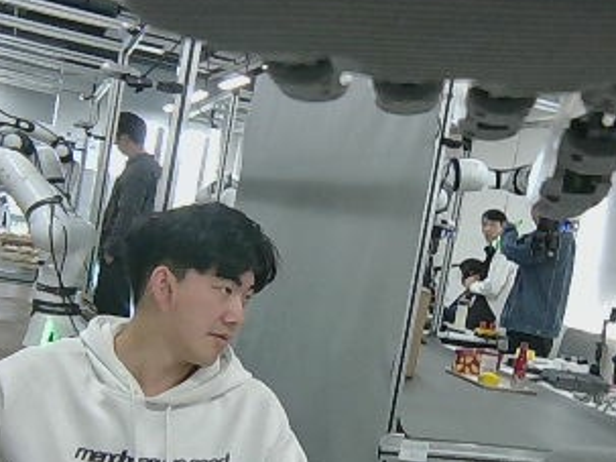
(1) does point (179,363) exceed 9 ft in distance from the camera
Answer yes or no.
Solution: No
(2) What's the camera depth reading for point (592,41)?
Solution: Approximately 0.3 ft
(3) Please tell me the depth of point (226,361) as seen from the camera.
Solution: Approximately 5.4 ft
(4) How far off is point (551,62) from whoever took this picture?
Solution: Approximately 0.3 ft
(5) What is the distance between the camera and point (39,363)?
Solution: Approximately 5.1 ft
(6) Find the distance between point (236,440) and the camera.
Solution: Approximately 5.1 ft
